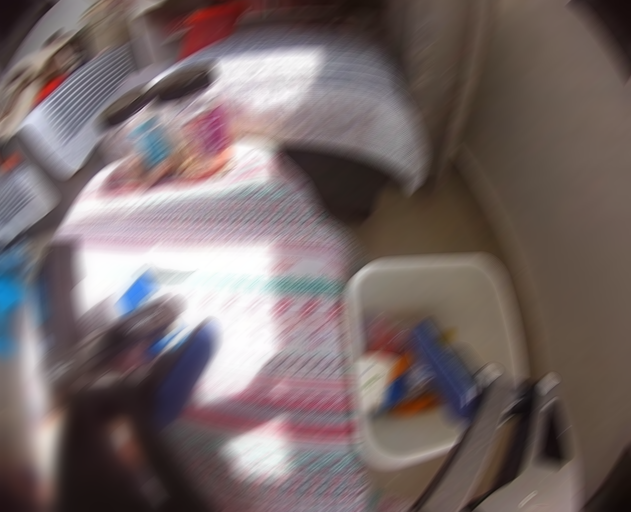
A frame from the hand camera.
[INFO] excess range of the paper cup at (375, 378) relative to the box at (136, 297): 0.103 m.
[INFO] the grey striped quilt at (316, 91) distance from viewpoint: 0.306 m.
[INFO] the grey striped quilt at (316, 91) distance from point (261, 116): 0.094 m.
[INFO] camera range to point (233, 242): 0.285 m.
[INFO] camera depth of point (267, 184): 0.305 m.
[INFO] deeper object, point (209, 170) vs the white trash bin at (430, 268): Point (209, 170).
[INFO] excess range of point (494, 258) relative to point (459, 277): 0.263 m.
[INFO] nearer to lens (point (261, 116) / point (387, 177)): Point (261, 116).
